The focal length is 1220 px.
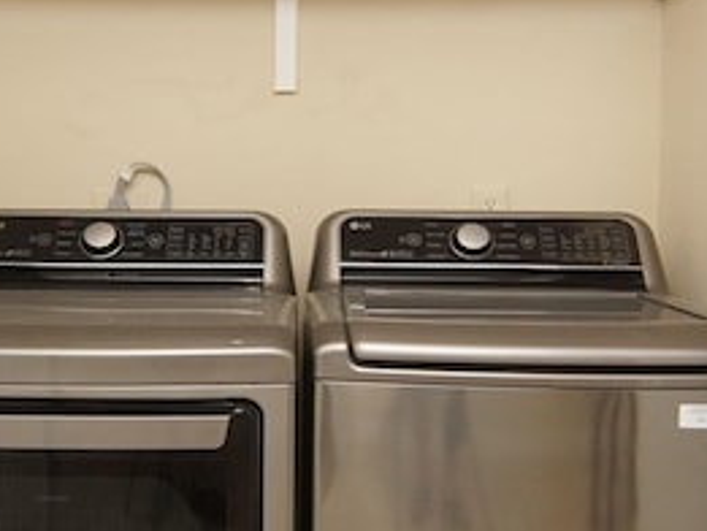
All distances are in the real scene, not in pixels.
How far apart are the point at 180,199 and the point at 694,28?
0.99m

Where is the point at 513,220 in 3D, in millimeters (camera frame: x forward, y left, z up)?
(2143, -274, 76)

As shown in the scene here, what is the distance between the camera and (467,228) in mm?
2126

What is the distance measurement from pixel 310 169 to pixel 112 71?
0.43 meters

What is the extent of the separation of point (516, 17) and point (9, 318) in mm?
1211

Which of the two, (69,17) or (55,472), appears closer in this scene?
(55,472)

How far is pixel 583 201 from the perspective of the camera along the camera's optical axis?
95.0 inches

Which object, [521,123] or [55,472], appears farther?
[521,123]

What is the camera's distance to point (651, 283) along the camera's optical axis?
2101 mm

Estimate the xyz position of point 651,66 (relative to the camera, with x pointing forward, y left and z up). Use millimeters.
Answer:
(2412, -568, 379)

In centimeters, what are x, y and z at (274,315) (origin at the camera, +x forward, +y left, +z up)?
(175, 11, -7)

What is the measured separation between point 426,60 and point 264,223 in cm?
51

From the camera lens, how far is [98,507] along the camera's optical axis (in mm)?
1572

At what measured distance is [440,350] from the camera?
159 centimetres

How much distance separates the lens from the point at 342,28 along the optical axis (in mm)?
2387

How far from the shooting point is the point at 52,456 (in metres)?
1.56

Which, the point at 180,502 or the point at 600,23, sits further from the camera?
the point at 600,23

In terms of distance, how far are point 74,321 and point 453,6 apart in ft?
3.63

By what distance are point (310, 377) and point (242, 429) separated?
13cm

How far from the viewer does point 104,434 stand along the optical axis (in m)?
1.55

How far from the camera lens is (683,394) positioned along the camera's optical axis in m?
1.61
